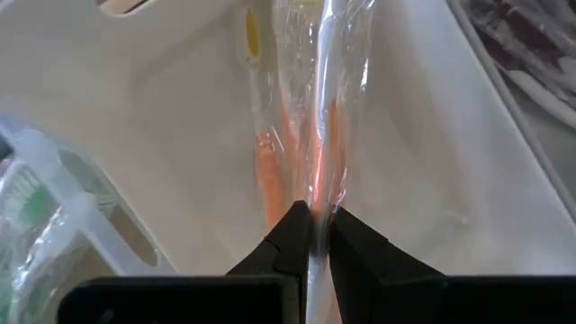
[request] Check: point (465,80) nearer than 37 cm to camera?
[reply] yes
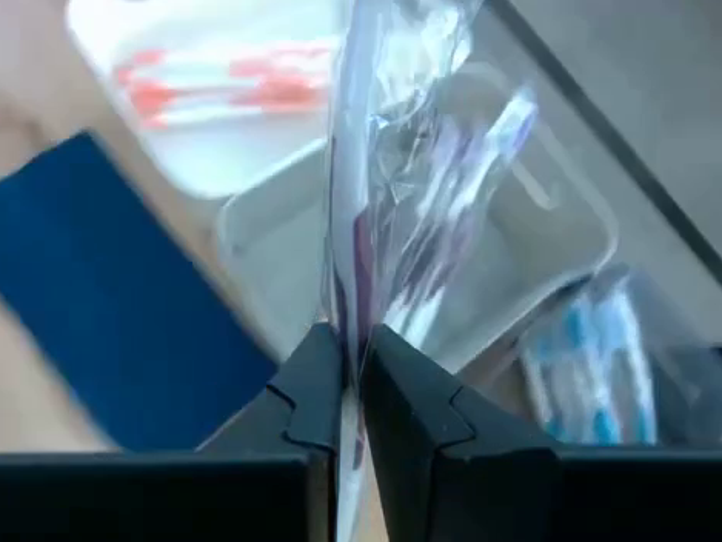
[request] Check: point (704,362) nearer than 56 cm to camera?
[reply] yes
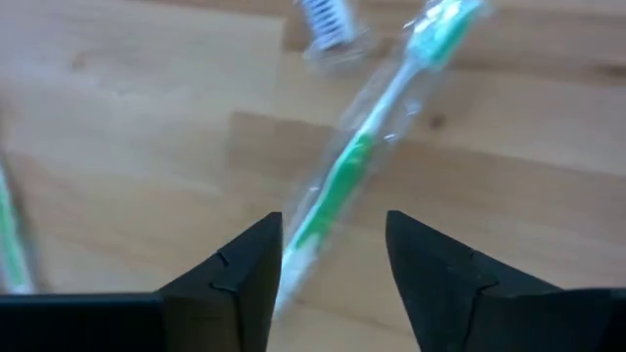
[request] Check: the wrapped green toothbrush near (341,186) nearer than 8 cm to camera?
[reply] no
